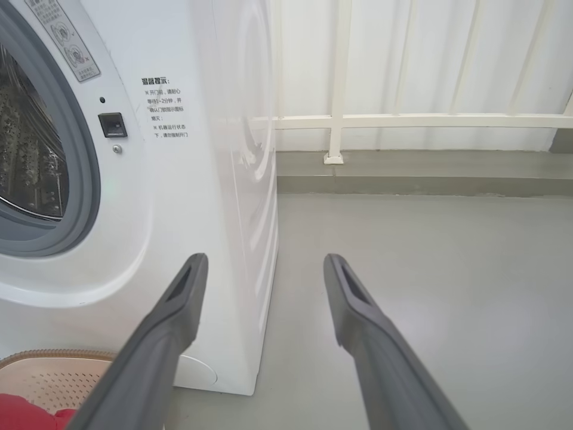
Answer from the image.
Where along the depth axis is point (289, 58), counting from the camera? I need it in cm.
about 111.2 cm
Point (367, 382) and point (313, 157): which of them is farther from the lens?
point (313, 157)
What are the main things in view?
Washing machine, basket, red cloth, railing, gripper fingers, floor
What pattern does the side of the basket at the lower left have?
It is dotted with many small holes.
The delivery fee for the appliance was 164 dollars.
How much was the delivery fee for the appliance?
The delivery fee was 164 dollars.
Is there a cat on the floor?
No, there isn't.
